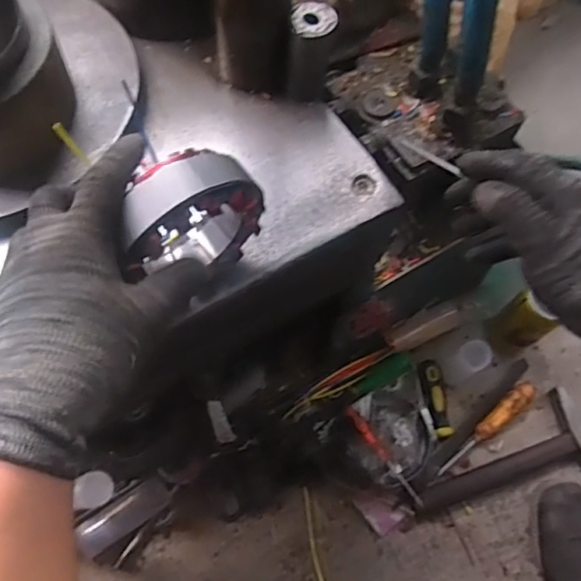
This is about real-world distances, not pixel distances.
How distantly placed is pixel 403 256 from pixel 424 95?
0.179 m

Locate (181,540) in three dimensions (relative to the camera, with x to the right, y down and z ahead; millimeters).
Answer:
(-142, 322, 749)

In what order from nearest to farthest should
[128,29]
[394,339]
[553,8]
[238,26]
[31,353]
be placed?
[31,353] < [238,26] < [128,29] < [394,339] < [553,8]

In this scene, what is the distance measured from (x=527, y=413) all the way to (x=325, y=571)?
35.7 centimetres

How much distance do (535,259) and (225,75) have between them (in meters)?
0.302

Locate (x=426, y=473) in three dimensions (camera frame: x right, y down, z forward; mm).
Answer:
(181, 244, 797)

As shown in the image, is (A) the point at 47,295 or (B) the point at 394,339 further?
(B) the point at 394,339

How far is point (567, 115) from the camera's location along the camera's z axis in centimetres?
109.8

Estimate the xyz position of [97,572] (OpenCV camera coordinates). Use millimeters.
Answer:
(-245, 356, 729)

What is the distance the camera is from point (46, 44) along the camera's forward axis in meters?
0.405

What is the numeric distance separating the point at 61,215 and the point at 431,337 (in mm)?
655

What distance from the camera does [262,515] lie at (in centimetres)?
76.9

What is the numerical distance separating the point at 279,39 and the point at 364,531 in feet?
2.004

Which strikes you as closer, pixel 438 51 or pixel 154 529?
pixel 438 51

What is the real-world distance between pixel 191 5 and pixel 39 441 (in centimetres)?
40.9

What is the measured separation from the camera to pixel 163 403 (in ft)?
2.416

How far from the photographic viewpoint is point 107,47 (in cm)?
49.5

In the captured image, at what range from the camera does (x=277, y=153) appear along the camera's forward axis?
487 millimetres

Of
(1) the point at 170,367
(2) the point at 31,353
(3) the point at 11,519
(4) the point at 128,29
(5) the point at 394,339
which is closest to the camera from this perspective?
(3) the point at 11,519

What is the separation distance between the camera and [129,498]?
742 millimetres

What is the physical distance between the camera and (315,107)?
505 mm

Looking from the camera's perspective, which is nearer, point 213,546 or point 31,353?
point 31,353

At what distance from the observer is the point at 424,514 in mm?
782
